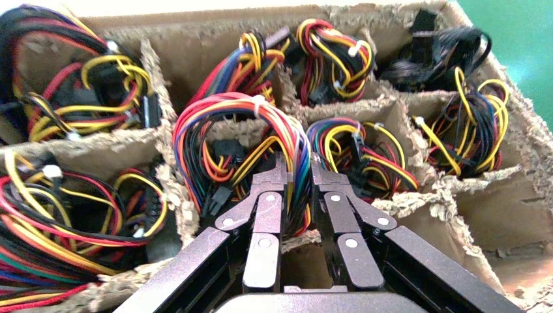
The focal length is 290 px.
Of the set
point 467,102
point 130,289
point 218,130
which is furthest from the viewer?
point 467,102

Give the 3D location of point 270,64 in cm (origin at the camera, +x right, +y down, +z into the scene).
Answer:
(-0.5, -6.7, 20.1)

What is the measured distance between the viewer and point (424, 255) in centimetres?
8.2

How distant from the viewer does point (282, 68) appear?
8.89 inches

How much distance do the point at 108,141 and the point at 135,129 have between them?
0.028 metres

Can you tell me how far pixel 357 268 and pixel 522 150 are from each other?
24.8 cm

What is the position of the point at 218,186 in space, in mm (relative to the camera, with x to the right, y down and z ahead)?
(-36, 16, 172)

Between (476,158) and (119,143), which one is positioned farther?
(476,158)

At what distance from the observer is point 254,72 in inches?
7.96

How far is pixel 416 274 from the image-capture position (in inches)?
3.29

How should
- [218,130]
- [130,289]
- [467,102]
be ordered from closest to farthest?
[130,289]
[218,130]
[467,102]

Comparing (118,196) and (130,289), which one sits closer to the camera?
(130,289)

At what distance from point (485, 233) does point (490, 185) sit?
56mm

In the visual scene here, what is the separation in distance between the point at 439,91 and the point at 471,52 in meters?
0.043

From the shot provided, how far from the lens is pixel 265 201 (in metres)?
0.107

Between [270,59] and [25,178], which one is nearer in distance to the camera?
[25,178]

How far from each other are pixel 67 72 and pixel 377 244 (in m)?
0.209

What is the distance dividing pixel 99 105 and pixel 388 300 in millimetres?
203

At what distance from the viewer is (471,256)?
183 mm

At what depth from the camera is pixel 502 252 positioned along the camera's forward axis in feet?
0.883

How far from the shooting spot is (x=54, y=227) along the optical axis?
0.478 ft

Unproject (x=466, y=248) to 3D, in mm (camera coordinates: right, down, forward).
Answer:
(124, 58, 186)

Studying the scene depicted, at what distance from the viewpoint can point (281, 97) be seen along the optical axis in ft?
0.734
